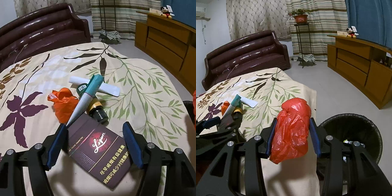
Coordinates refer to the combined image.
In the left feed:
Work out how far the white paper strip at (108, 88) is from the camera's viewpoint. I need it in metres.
0.183 metres from the camera.
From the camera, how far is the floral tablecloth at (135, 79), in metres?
It's roughly 0.201 metres from the lens.
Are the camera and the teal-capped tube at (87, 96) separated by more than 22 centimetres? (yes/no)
no
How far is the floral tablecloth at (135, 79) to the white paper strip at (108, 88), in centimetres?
About 6.4 centimetres apart.
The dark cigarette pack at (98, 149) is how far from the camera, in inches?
About 4.1 inches.
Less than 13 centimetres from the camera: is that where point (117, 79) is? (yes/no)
no
